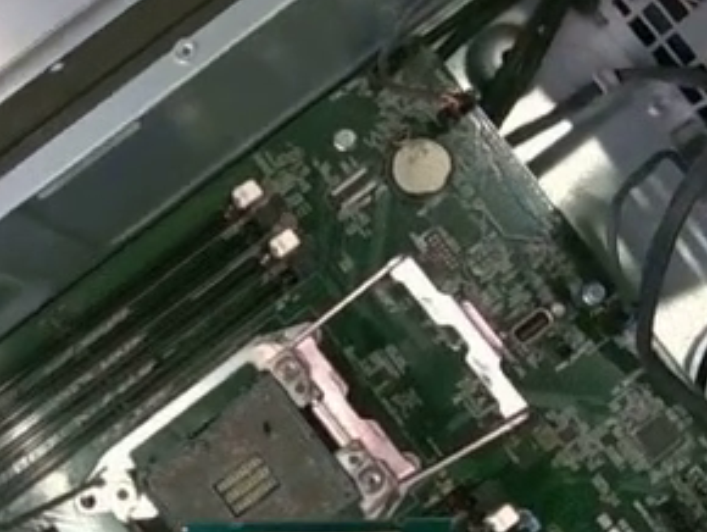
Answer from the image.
Is the distance from the camera to the spot at pixel (18,272) greater than the distance to the spot at pixel (142,425)?

No.

Tell me the distance from the viewpoint to the spot at pixel (323,367). In mm, please.

324

Where along the depth axis is the spot at pixel (142,501), counting from the camera? In mm, please.

322

